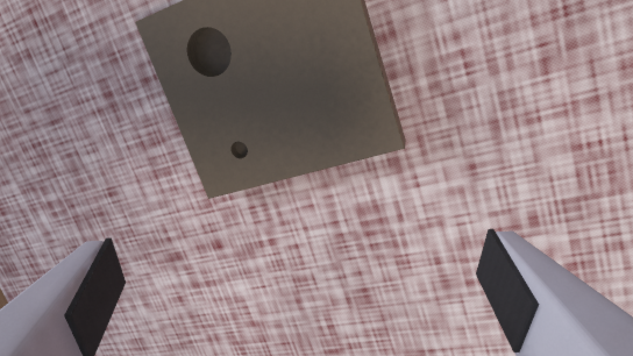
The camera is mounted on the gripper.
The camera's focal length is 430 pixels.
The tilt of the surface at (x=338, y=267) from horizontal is 0 deg.
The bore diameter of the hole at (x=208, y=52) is 2.7 cm.
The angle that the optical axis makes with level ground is 66 deg.
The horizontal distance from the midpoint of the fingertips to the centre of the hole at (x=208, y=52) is 9.7 cm.
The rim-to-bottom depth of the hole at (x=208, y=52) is 1.1 cm.
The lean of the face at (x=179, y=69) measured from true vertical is 90 deg.
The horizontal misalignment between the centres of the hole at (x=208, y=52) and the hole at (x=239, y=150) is 5.8 cm.
